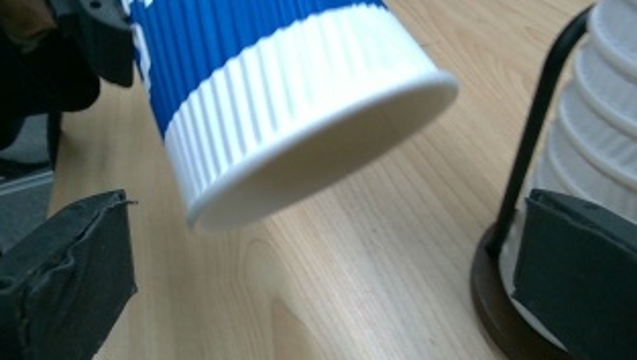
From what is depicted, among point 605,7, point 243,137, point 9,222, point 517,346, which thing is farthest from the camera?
point 9,222

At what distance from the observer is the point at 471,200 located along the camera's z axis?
0.264 metres

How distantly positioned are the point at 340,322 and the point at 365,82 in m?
0.151

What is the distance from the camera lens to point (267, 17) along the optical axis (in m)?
0.093

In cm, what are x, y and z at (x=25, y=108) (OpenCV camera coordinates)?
(-19.8, -4.8, 28.2)

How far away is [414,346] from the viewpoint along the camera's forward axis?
0.663 ft

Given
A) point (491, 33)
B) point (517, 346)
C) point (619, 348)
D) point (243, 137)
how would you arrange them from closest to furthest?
point (619, 348) < point (243, 137) < point (517, 346) < point (491, 33)

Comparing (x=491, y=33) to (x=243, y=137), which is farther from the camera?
(x=491, y=33)

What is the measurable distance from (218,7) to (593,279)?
0.284ft

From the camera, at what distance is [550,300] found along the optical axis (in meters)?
0.080

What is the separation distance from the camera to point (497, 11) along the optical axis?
1.421 ft

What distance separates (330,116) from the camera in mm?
87

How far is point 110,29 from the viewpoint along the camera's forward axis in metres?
0.108

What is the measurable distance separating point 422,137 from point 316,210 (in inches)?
3.76

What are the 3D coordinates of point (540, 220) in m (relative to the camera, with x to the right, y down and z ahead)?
(0.039, 0.007, 0.080)

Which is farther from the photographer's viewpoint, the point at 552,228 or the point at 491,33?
the point at 491,33

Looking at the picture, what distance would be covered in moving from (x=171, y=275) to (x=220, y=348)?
5.3 cm

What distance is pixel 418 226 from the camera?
252 millimetres

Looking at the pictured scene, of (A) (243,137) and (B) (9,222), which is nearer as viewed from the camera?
(A) (243,137)

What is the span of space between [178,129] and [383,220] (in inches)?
6.93

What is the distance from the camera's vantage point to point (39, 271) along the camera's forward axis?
5.8cm

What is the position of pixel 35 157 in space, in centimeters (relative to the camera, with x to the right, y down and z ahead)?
(-88.2, -7.0, 130.7)

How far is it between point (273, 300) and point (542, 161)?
136 millimetres
